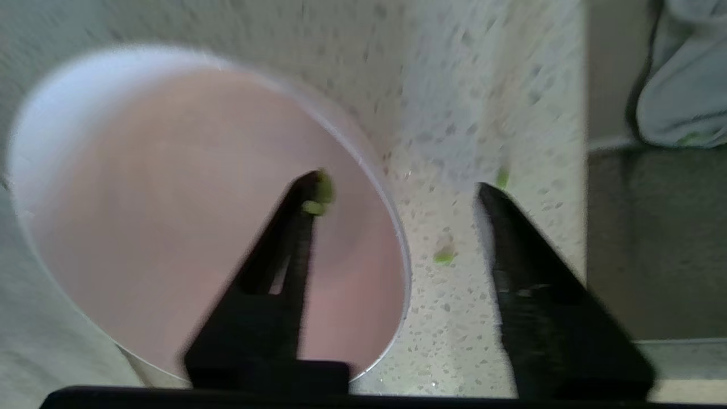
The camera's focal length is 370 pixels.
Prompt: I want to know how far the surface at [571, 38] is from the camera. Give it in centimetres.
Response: 11.3 cm.

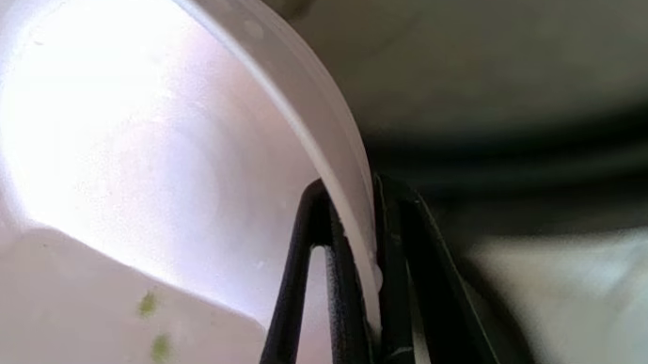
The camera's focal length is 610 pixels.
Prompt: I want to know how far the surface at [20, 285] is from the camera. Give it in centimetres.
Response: 19.9 cm.

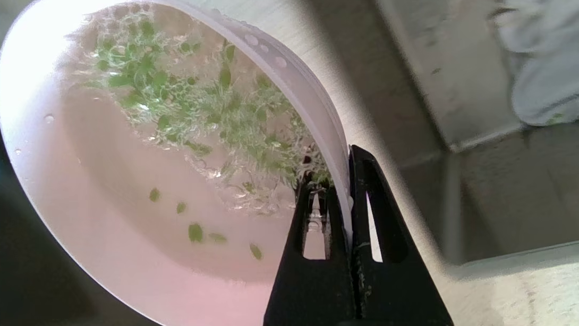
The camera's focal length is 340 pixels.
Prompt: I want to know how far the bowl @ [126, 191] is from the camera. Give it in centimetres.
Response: 20.0 cm.

